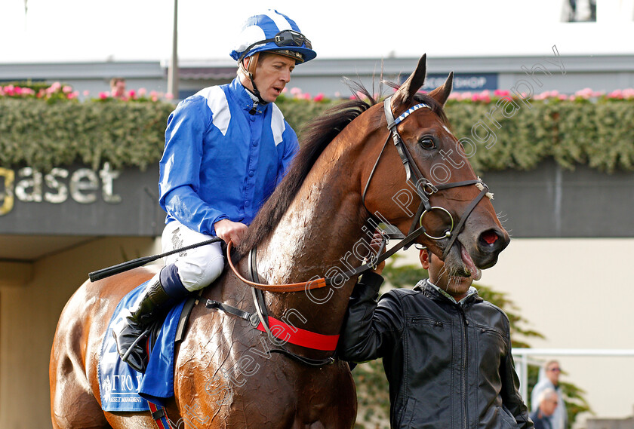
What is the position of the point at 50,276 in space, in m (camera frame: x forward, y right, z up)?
(22.03, -4.39, -1.02)

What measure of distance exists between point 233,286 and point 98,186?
10398 mm

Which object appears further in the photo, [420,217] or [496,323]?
[496,323]

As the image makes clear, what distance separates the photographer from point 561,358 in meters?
14.7

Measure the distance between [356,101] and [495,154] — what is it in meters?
10.1

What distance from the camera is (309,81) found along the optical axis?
21.5m

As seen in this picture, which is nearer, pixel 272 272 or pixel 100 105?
pixel 272 272

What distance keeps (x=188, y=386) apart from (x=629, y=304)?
1198 centimetres

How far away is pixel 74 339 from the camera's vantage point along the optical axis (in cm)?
693

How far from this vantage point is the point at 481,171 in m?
15.1

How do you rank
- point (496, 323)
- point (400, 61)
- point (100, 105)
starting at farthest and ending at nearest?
point (400, 61) → point (100, 105) → point (496, 323)

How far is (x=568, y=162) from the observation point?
1498cm

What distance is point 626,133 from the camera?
48.4 ft

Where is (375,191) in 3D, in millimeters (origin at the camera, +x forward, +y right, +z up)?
(4492, 197, 79)

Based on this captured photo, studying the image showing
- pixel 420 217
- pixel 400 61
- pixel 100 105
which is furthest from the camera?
pixel 400 61

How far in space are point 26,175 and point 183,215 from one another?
10.3 m

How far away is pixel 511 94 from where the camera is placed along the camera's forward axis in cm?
1520

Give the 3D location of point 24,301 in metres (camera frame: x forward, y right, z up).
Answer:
(23.73, -5.20, -1.54)

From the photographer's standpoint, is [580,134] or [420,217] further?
[580,134]

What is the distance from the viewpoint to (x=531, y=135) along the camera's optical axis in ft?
49.3

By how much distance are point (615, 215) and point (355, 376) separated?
3.59 metres

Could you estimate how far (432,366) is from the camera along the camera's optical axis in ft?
16.4

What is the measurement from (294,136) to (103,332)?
133cm
